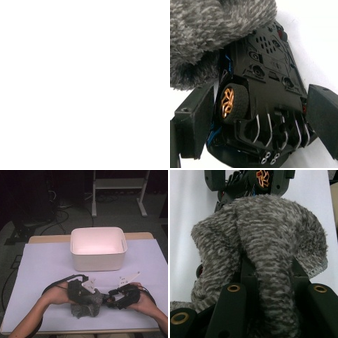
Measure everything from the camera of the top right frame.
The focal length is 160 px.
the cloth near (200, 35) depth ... 9.1 centimetres.
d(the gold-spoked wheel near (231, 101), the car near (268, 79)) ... 3.0 centimetres.
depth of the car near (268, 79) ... 9.9 centimetres.
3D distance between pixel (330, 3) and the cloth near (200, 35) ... 17.9 centimetres.
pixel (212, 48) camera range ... 9.9 centimetres.
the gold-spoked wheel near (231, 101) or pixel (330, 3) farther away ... Pixel (330, 3).
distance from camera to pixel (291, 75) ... 12.4 centimetres.
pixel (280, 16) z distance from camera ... 20.7 centimetres.
